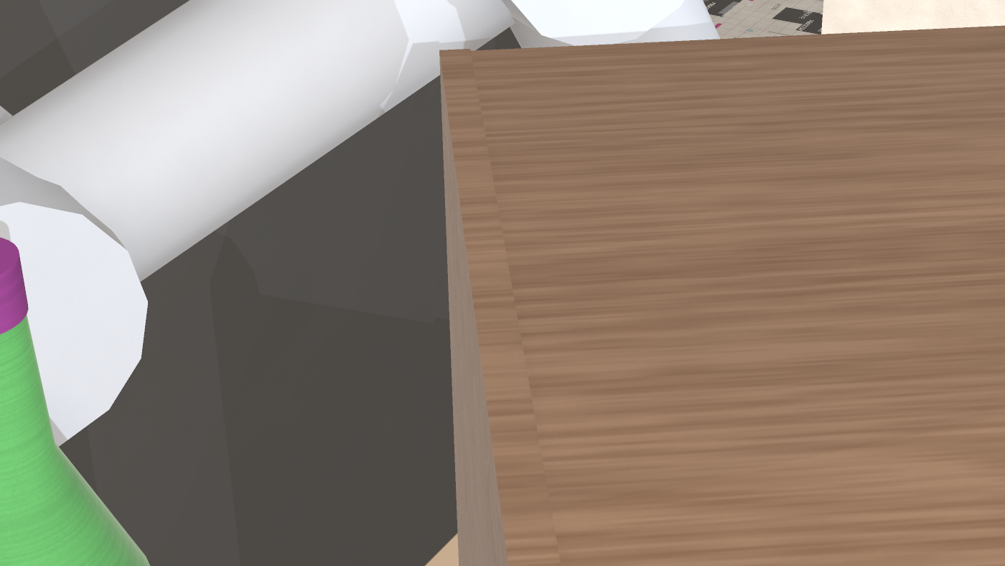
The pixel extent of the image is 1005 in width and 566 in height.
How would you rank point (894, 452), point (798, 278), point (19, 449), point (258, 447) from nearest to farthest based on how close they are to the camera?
point (894, 452)
point (798, 278)
point (19, 449)
point (258, 447)

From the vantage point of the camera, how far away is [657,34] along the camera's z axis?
2.177 ft

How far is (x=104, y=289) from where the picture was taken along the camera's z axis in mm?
573

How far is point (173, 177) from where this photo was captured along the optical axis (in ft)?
1.93

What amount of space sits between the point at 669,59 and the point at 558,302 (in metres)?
0.15

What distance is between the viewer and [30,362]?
49.4 centimetres

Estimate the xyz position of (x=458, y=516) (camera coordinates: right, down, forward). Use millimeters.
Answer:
(-16, 83, 632)

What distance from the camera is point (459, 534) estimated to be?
63.6cm

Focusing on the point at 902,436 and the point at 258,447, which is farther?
the point at 258,447

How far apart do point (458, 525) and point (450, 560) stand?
21.4 cm

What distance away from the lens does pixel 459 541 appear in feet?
2.10

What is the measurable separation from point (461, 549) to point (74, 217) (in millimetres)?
173

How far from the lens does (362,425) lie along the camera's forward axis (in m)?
1.19

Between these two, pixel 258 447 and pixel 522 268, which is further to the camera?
pixel 258 447

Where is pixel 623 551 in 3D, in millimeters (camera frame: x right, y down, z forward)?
(23, 51, 337)

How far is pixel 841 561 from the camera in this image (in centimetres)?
33.3

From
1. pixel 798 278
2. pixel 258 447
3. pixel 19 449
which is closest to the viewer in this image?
pixel 798 278

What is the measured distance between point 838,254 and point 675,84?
114 mm

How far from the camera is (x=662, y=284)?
16.83 inches

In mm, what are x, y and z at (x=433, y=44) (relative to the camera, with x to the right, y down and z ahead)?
(-24, -83, 618)

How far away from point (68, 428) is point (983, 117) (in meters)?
0.31

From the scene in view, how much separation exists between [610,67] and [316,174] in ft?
1.78

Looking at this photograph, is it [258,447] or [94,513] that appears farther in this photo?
[258,447]
